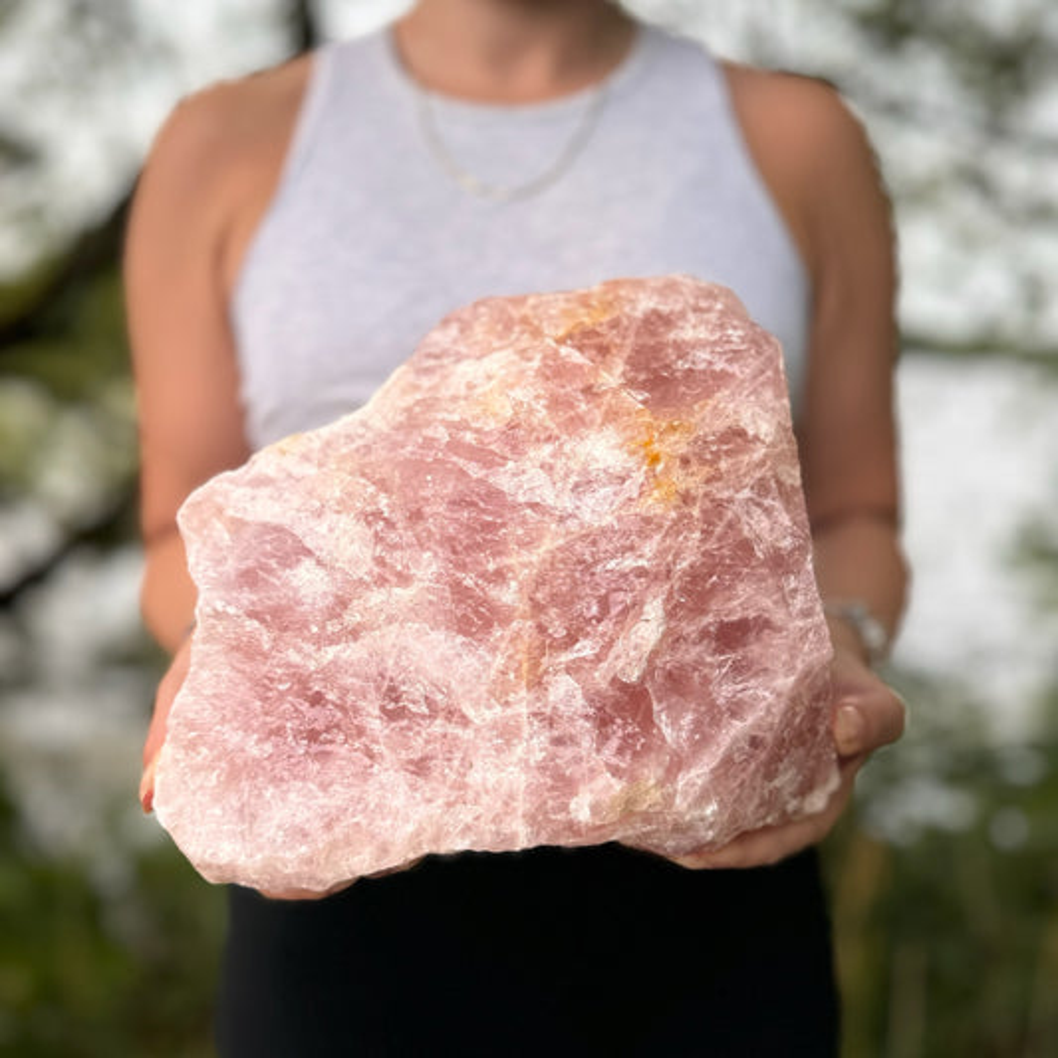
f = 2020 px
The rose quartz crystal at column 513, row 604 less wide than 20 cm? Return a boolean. false
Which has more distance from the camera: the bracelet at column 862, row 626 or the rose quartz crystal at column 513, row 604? It's the bracelet.
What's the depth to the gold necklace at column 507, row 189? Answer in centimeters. 114.1 cm.
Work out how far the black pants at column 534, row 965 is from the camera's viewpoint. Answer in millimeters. Approximately 1077 mm.
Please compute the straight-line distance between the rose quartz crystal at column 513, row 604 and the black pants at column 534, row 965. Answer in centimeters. It comes to 24.4 cm.
